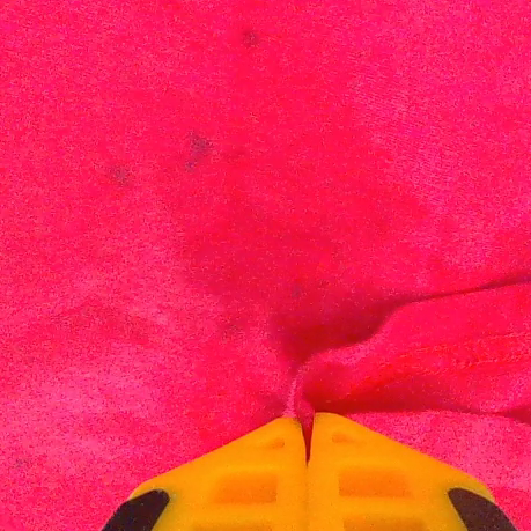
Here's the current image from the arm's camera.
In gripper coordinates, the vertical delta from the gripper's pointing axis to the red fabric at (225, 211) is 36 mm up.
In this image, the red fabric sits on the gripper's left.
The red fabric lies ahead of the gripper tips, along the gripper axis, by 42 mm.
